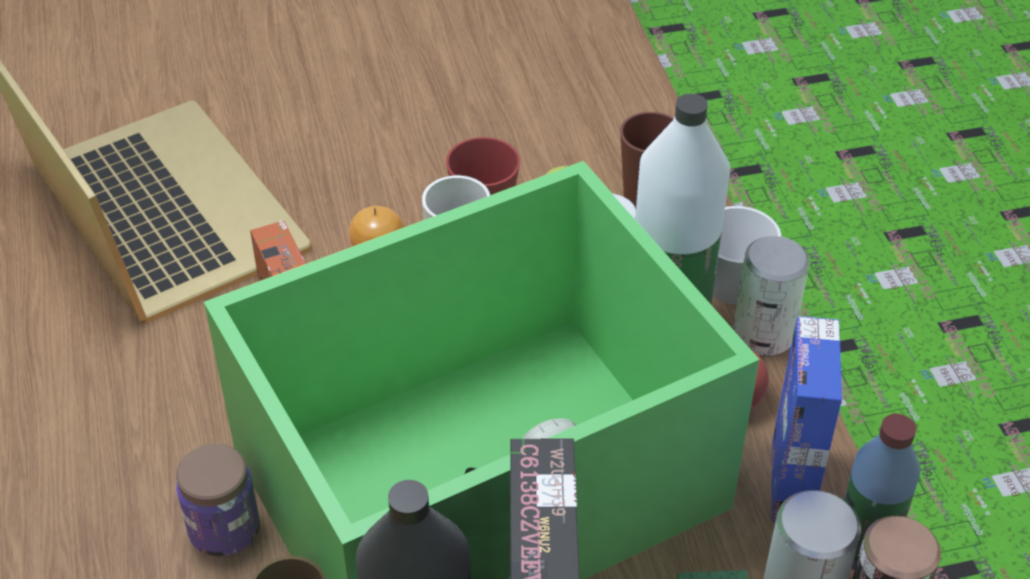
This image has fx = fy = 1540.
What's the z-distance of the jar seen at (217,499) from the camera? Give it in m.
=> 1.40
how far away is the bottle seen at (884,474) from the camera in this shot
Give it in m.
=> 1.36
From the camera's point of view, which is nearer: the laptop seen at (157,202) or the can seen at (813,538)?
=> can
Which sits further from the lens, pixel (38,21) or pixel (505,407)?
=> pixel (38,21)
